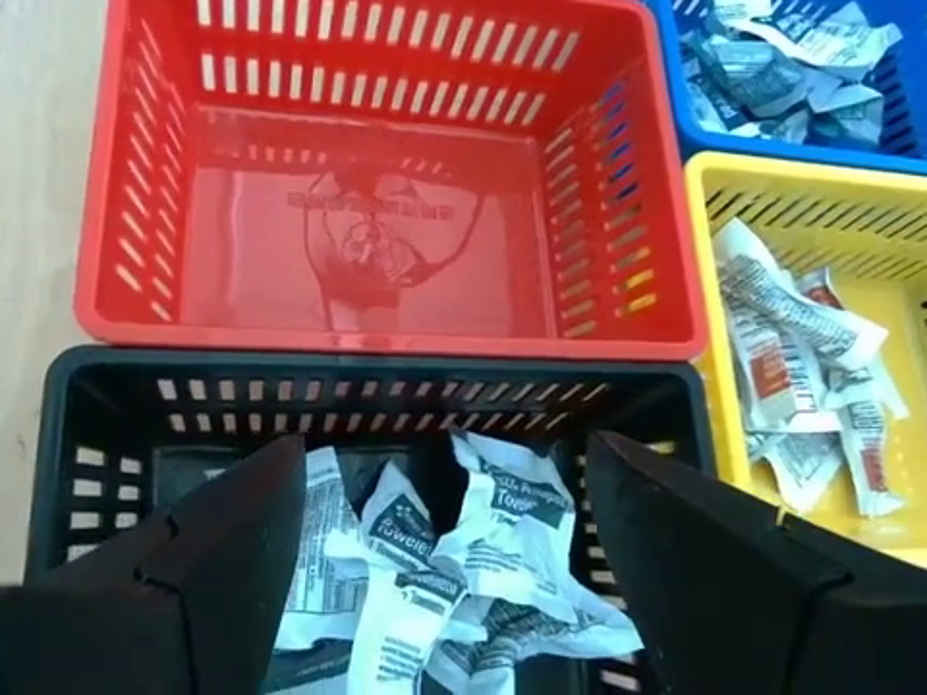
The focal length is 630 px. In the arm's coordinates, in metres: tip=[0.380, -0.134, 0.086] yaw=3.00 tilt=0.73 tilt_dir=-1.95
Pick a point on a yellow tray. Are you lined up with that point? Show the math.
Yellow tray: pixel (902, 230)
Where the gripper would land if lowered straight down: (373, 502)
Offset right in the picture ≈ 0.178 m
Offset up in the picture ≈ 0.091 m
Picture right, in the arm's axes = (cos(yaw), sin(yaw)) = (cos(3.00), sin(3.00)) = (-0.990, 0.141)
Picture up, in the arm's axes = (-sin(yaw), cos(yaw)) = (-0.141, -0.990)
Move = offset right * picture right + offset up * picture up = 0.178 * (-0.990, 0.141) + 0.091 * (-0.141, -0.990) = (-0.189, -0.065) m
Goal = tip + move = (0.380, -0.134) + (-0.189, -0.065) = (0.191, -0.199) m
Length of the move = sqrt((-0.189)^2 + (-0.065)^2) = 0.200 m
Lined up (within 0.02 m)? 0.200 >= 0.02, so no
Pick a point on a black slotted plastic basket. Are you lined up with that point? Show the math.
Black slotted plastic basket: pixel (155, 412)
Where the gripper would land if lowered straight down: (373, 502)
Offset right in the picture ≈ -0.057 m
Offset up in the picture ≈ 0.019 m
Picture right, in the arm's axes = (cos(yaw), sin(yaw)) = (cos(3.00), sin(3.00)) = (-0.990, 0.141)
Picture up, in the arm's axes = (-sin(yaw), cos(yaw)) = (-0.141, -0.990)
Move = offset right * picture right + offset up * picture up = -0.057 * (-0.990, 0.141) + 0.019 * (-0.141, -0.990) = (0.054, -0.027) m
Goal = tip + move = (0.380, -0.134) + (0.054, -0.027) = (0.434, -0.161) m
Length of the move = sqrt(0.054^2 + (-0.027)^2) = 0.060 m
Lined up (within 0.02 m)? 0.060 >= 0.02, so no
